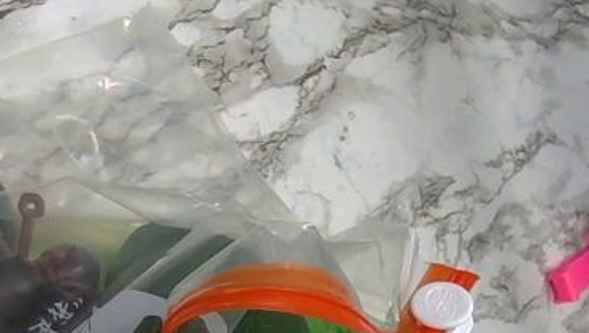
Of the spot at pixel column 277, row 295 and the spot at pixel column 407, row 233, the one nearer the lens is the spot at pixel column 277, row 295.
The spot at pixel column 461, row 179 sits 518 millimeters from the camera.
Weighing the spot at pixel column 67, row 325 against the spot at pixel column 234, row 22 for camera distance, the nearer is the spot at pixel column 67, row 325.
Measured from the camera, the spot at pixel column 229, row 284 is 143 millimeters away.
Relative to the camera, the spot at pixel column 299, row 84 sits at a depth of 441 millimeters.
